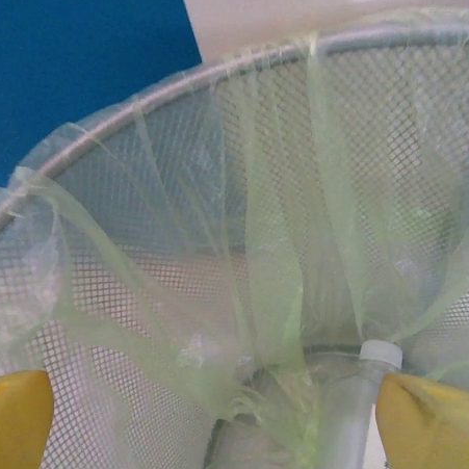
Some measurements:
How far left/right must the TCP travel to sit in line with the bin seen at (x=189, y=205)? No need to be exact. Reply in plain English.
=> Roughly 0.01 m to the left.
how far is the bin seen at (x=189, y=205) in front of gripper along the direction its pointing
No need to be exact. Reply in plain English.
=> That'd be 0.11 m.
